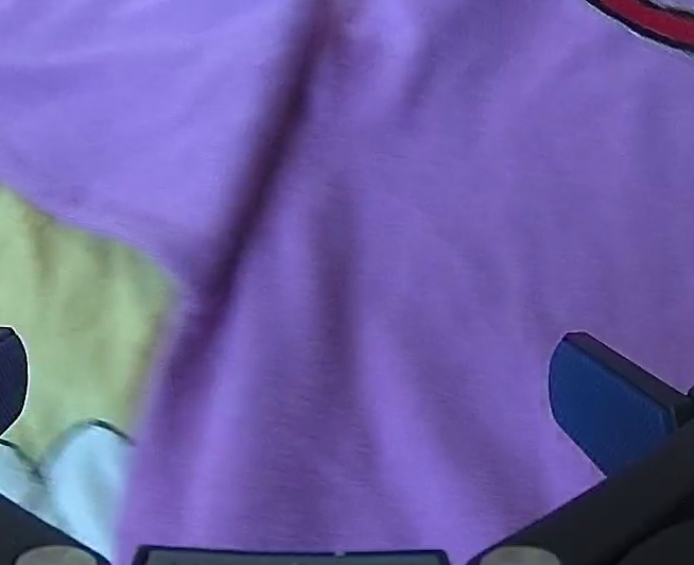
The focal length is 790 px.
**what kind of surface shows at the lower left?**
yellow-green and pale blue, with dark curved outlines

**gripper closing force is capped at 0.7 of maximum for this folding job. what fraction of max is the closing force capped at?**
0.7 of maximum

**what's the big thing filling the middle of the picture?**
it's a piece of purple fabric, probably a garment, with some creases in it.

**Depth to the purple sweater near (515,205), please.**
~28.7cm

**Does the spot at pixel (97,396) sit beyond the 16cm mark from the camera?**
yes

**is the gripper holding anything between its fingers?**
no, it looks open and empty

